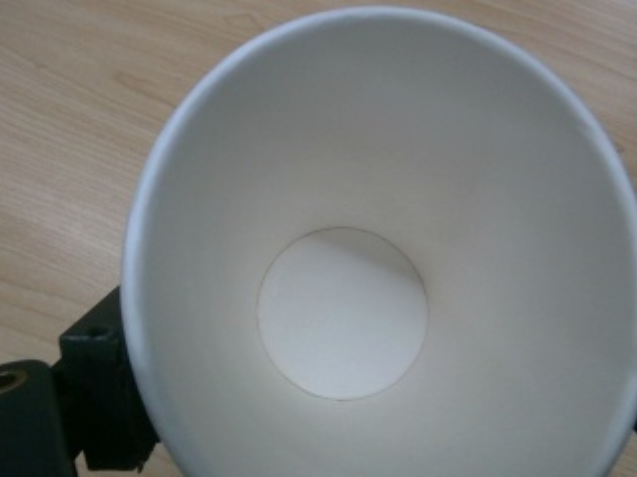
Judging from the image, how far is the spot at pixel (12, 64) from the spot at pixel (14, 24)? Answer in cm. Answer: About 2.6 cm.
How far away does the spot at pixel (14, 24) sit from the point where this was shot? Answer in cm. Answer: About 21.9 cm.
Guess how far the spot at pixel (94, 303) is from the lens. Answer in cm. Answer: About 16.8 cm.
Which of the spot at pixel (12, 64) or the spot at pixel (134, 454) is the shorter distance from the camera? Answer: The spot at pixel (134, 454).
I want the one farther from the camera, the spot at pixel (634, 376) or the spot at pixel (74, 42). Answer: The spot at pixel (74, 42).
